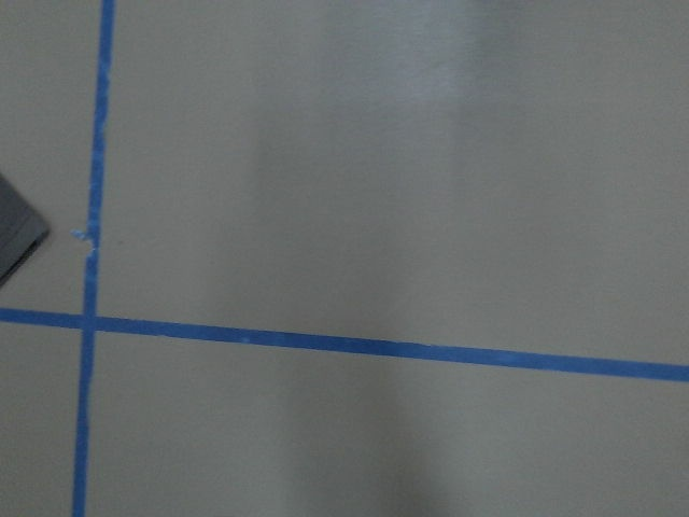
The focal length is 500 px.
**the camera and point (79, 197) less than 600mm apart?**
Yes

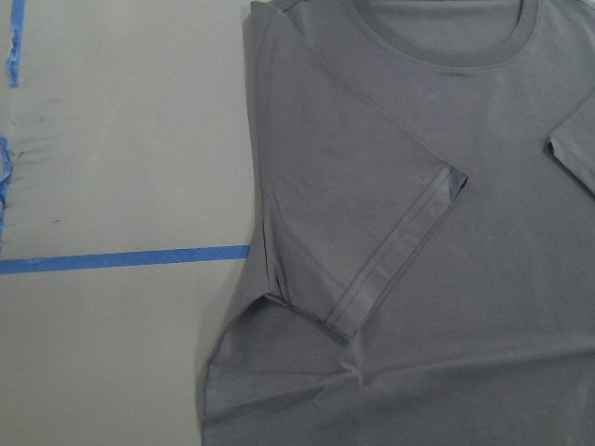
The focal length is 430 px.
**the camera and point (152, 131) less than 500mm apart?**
Yes

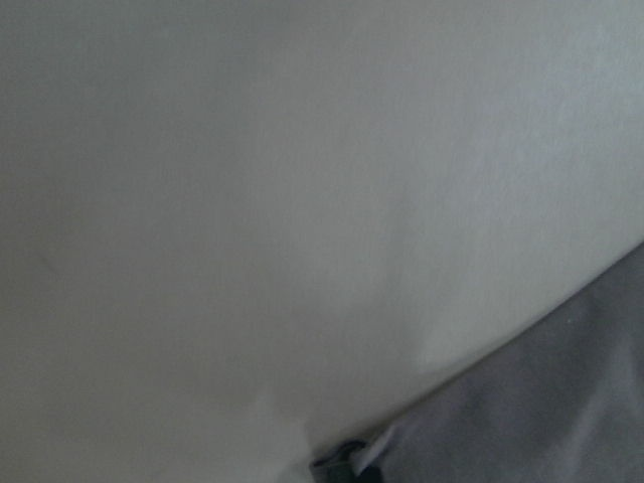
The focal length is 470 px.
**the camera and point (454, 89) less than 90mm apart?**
No

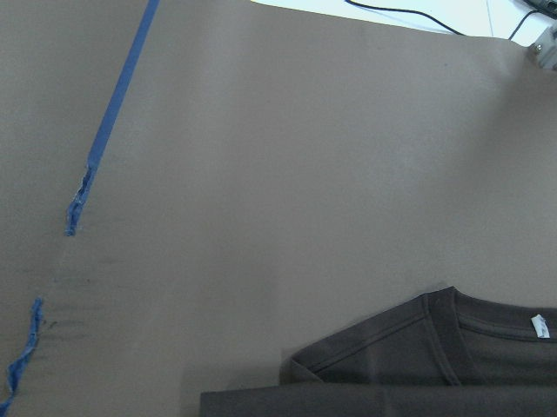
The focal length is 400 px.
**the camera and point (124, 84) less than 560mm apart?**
Yes

